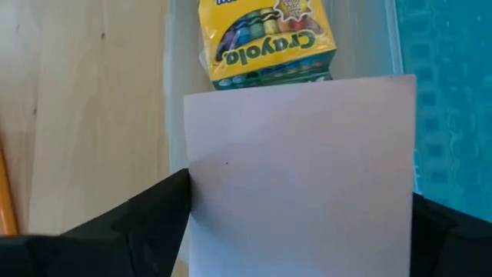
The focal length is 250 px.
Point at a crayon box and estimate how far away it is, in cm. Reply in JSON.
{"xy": [269, 41], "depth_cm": 13.9}
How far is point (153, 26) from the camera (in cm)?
18.7
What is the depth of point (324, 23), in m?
0.137
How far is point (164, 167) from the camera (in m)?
0.175
